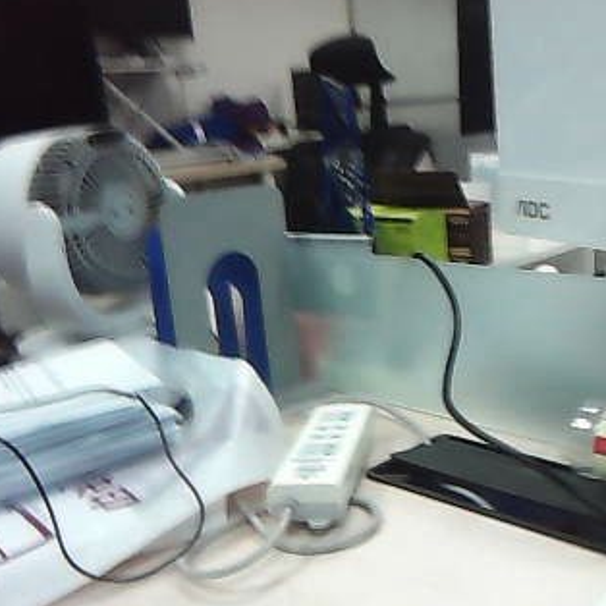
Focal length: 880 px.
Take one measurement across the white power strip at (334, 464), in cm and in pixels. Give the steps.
Physical span: about 6.4 cm
Endpoints: (294, 445), (360, 477)
Span in the image = sqrt((360 - 294)^2 + (477 - 445)^2) = 73 px
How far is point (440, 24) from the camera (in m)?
5.376
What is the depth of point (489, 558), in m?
0.632
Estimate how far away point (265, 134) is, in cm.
465.7
